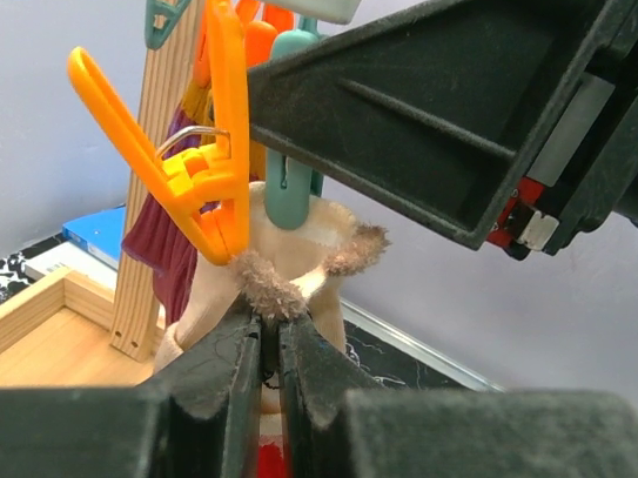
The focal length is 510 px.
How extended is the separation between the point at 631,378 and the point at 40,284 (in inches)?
27.13

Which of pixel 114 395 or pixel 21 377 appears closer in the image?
pixel 114 395

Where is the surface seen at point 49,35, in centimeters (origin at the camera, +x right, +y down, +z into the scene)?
(-31.1, -23.5, 56.0)

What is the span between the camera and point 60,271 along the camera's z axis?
1.837 ft

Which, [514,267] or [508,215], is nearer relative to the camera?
[508,215]

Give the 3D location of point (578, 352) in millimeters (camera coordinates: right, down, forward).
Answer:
(312, 137, 635)

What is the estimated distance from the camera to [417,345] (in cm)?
69.0

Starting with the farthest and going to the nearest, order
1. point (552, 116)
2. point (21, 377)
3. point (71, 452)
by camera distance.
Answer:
point (21, 377) > point (552, 116) > point (71, 452)

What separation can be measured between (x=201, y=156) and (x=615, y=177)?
95 millimetres

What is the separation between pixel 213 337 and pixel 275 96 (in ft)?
0.218

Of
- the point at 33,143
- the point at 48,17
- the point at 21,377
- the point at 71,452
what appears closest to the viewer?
the point at 71,452

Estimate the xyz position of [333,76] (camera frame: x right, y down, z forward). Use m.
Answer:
(0.003, -0.042, 0.131)

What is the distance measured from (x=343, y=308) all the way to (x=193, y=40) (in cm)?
45.6

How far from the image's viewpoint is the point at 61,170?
65.3 centimetres

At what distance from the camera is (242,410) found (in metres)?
0.072

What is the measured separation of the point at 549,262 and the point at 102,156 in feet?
1.975

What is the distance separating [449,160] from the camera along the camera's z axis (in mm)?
132

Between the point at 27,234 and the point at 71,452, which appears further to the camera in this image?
the point at 27,234

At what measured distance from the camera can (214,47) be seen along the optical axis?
9.7 centimetres

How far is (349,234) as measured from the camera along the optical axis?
0.148 metres

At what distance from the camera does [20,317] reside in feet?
1.670

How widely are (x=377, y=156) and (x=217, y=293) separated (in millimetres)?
55

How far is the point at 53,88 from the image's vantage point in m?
0.594
